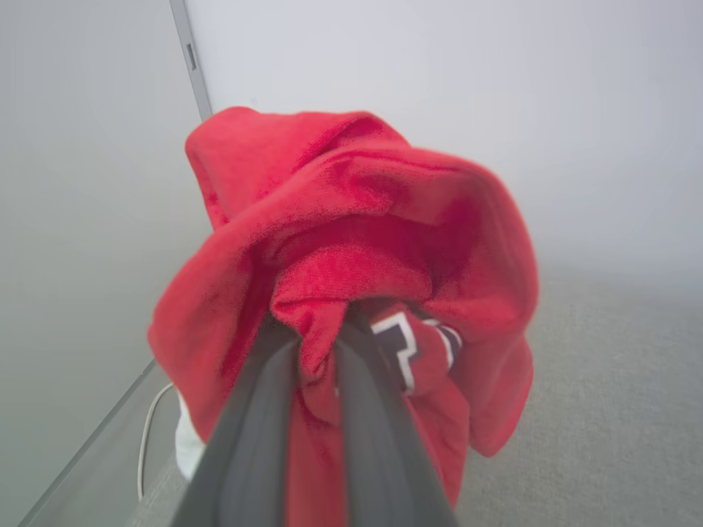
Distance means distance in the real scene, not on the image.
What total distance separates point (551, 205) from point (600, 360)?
236 mm

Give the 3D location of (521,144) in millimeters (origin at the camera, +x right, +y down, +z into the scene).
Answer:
(209, -148, 450)

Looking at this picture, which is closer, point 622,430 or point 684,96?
point 622,430

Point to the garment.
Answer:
[345, 241]

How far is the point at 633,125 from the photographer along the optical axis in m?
0.391

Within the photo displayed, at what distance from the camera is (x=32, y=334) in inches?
16.84

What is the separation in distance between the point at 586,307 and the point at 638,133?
204 mm

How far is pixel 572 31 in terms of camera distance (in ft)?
1.189

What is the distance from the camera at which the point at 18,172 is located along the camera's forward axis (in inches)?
14.29

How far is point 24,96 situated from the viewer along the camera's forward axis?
1.141 ft

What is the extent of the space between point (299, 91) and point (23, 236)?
41.0 centimetres

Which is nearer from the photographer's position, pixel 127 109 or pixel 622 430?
pixel 622 430

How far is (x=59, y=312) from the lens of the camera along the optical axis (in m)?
0.454

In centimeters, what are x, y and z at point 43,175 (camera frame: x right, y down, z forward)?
(-36.6, -10.5, 38.7)

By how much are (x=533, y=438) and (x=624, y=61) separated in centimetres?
37.5

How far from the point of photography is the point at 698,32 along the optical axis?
1.060 feet

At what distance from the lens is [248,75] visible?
54.8 cm

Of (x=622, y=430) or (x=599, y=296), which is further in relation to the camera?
(x=599, y=296)
